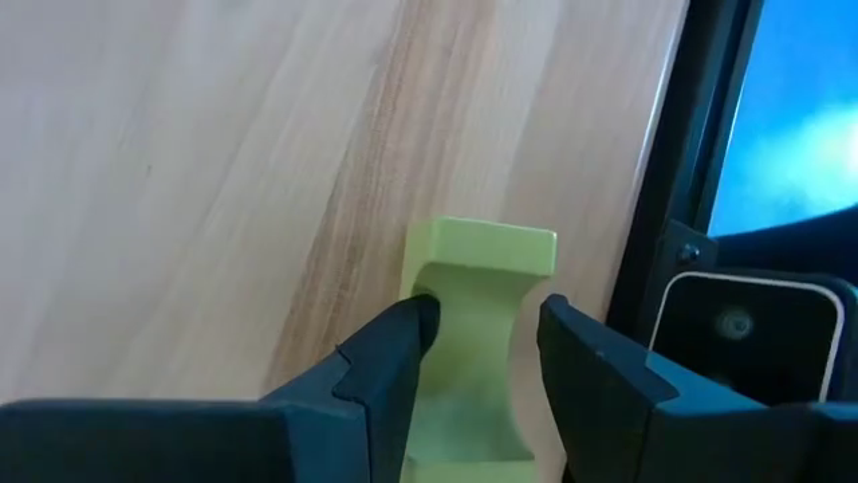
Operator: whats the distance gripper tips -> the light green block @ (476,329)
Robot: roughly 0.3 in
